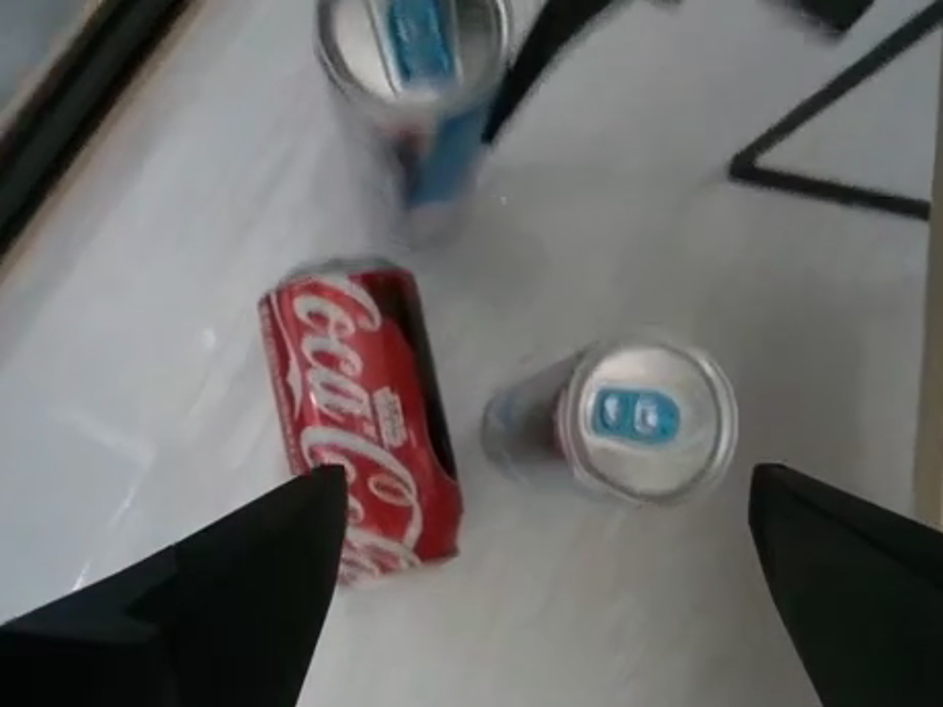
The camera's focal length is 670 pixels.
In the image, the sideways direction away from the slim upright can at (634, 419) for the gripper is left.
The gripper backs away from the red cola can at (357, 419) by moving to the right.
